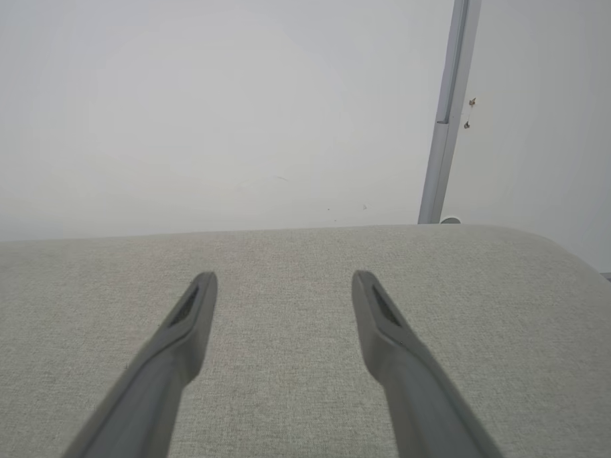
**Question:** How far does the point at (251, 167) lie from the point of view of this shot in mm?
**Answer:** Around 562 mm

**Question:** How far does the point at (218, 3) lie from the point of view of this shot in mm?
**Answer:** Around 446 mm

**Question:** How far does the point at (301, 242) lie from the point of view of this shot in mm?
**Answer:** Around 409 mm

**Question:** How far does the point at (54, 4) lie from the point of view of this shot in mm?
**Answer:** Around 418 mm

